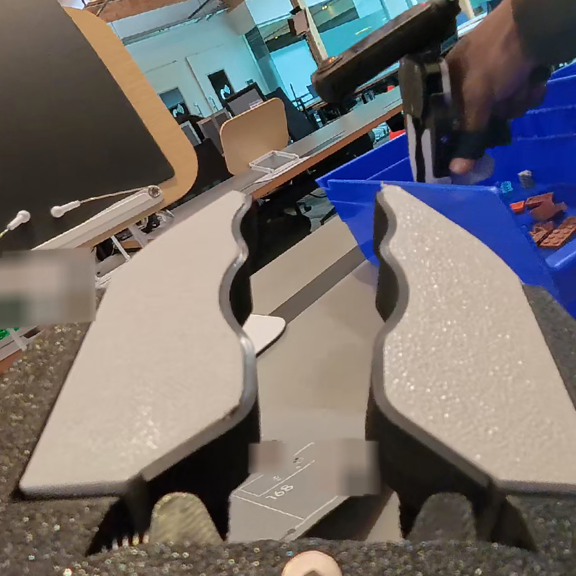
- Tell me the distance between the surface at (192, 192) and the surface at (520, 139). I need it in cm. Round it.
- 225 centimetres.
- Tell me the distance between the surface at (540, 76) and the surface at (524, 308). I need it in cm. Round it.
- 38 centimetres.
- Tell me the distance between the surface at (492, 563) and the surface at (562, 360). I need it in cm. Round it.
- 4 centimetres.
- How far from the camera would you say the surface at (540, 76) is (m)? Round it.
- 0.39 metres.
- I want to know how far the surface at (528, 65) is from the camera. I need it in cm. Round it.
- 37 centimetres.
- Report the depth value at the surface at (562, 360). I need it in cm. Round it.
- 8 centimetres.
